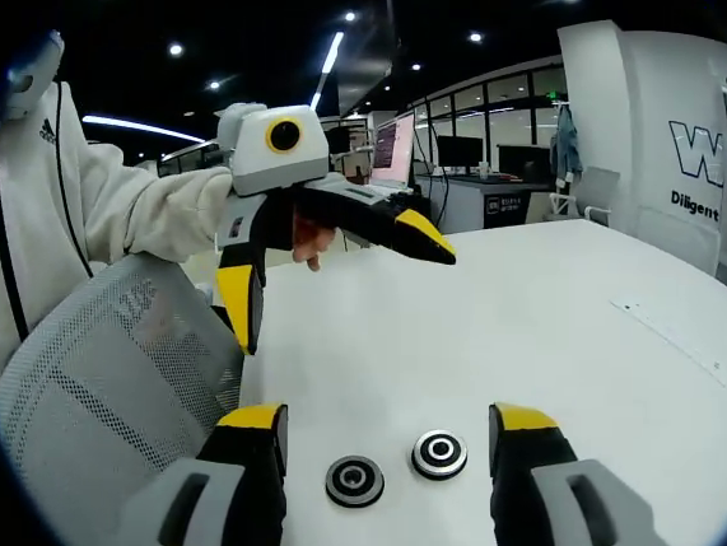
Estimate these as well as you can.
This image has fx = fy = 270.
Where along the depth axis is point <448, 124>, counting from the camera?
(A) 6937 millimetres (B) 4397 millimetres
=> (B)
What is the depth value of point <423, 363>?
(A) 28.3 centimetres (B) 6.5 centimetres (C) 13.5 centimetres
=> (A)
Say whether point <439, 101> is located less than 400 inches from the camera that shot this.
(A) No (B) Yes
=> (B)
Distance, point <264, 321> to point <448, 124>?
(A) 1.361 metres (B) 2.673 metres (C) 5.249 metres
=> (C)
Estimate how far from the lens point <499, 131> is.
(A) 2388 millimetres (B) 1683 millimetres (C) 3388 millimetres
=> (C)
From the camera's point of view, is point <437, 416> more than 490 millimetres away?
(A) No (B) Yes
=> (A)
